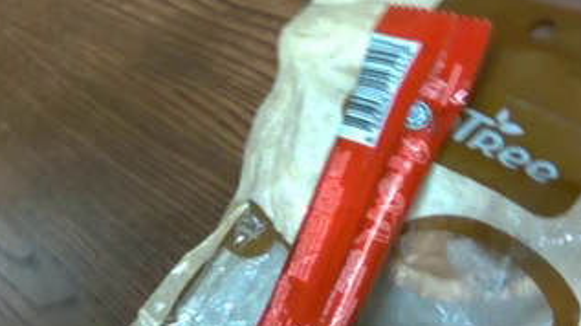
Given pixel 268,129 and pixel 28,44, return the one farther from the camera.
It would be pixel 28,44.
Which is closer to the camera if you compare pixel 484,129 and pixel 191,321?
Pixel 484,129, it seems.
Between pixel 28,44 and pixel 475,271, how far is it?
Approximately 11 inches.
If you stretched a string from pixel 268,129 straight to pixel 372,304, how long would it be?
I get 3 inches.
